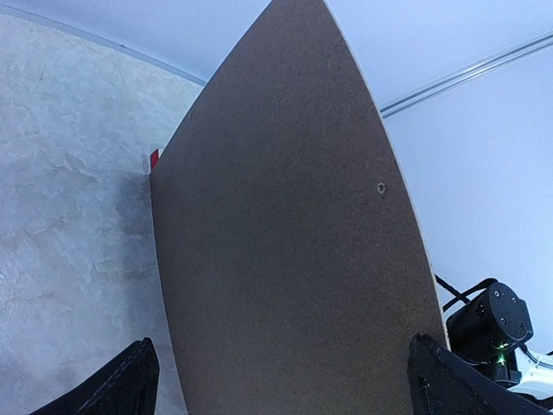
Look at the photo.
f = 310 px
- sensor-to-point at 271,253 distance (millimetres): 171
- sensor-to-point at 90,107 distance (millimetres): 315
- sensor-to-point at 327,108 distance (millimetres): 140
